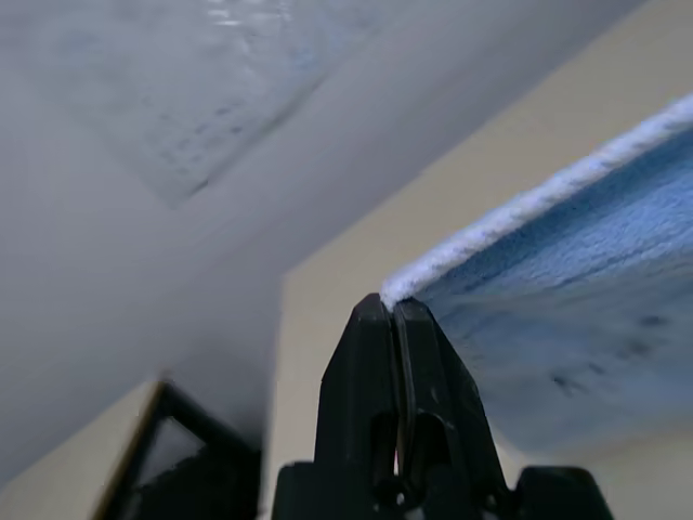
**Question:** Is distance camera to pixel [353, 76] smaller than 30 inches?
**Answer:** nope

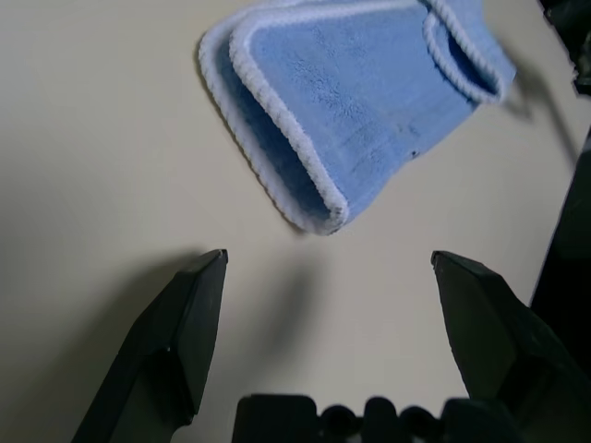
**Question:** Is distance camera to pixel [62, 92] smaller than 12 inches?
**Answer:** yep

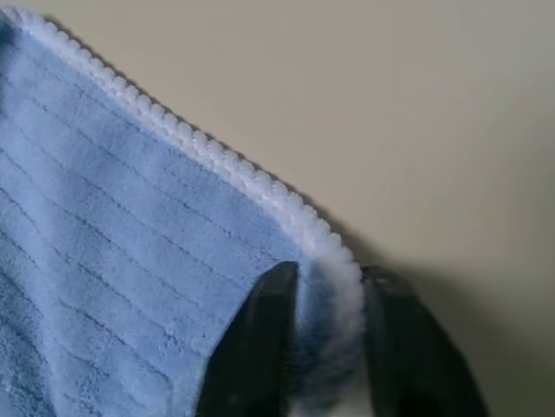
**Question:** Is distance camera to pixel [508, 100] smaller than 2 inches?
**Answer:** nope

